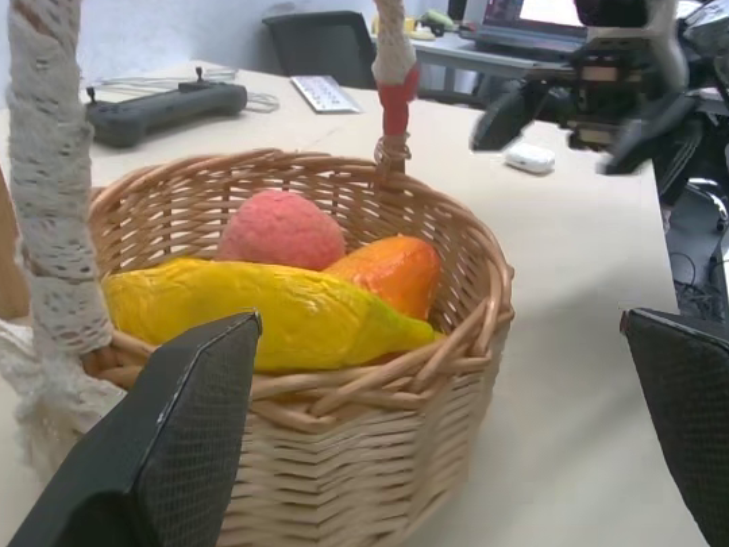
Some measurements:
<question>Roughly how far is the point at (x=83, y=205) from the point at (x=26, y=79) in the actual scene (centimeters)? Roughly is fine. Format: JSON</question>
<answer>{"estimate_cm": 3}</answer>
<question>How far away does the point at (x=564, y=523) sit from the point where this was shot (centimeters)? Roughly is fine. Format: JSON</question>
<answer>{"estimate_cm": 23}</answer>
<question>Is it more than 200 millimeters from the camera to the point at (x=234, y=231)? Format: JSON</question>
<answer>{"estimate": true}</answer>
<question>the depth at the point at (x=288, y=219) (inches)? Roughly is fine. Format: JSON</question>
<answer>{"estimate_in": 10}</answer>
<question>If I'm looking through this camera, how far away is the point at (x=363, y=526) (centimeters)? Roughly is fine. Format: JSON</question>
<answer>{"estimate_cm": 19}</answer>
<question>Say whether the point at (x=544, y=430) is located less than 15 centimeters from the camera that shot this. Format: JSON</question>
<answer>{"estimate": false}</answer>
